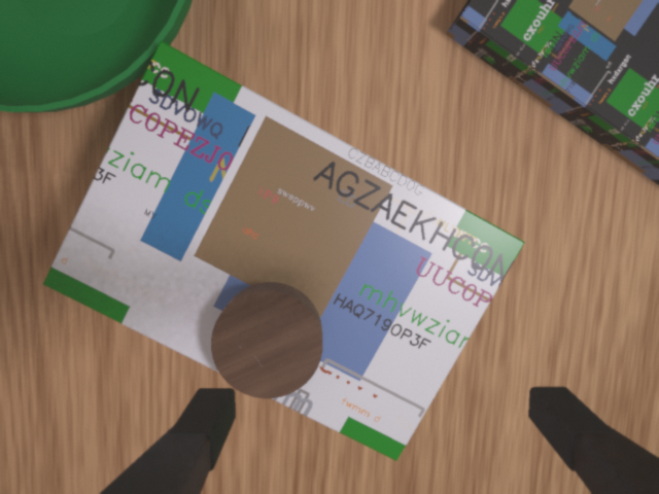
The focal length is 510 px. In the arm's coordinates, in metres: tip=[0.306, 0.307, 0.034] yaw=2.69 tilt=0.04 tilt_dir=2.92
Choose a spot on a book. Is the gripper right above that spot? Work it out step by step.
Book: at (579, 64)
Going straight down, the gripper lands at: (347, 289)
Gap right in the picture ≈ 0.137 m
Gap up in the picture ≈ 0.120 m
Picture right, in the arm's axes = (cos(yaw), sin(yaw)) = (cos(2.69), sin(2.69)) = (-0.900, 0.436)
Picture up, in the arm's axes = (-sin(yaw), cos(yaw)) = (-0.436, -0.900)
Move = gap right · picture right + gap up · picture up = 0.137 · (-0.900, 0.436) + 0.120 · (-0.436, -0.900) = (-0.176, -0.048) m
Target = tip + move = (0.306, 0.307) + (-0.176, -0.048) = (0.130, 0.259) m
Distance to move = √((-0.176)² + (-0.048)²) = 0.182 m
Lined up (within 0.02 m)? 0.182 ≥ 0.02, so no
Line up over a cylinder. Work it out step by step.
Cylinder: at (268, 341)
Going straight down, the gripper lands at: (347, 289)
Gap right in the picture ≈ -0.039 m
Gap up in the picture ≈ -0.021 m
Picture right, in the arm's axes = (cos(yaw), sin(yaw)) = (cos(2.69), sin(2.69)) = (-0.900, 0.436)
Picture up, in the arm's axes = (-sin(yaw), cos(yaw)) = (-0.436, -0.900)
Move = gap right · picture right + gap up · picture up = -0.039 · (-0.900, 0.436) + (-0.021) · (-0.436, -0.900) = (0.044, 0.002) m
Target = tip + move = (0.306, 0.307) + (0.044, 0.002) = (0.350, 0.309) m
Distance to move = √(0.044² + 0.002²) = 0.044 m
Lined up already (within 0.02 m)? 0.044 ≥ 0.02, so no
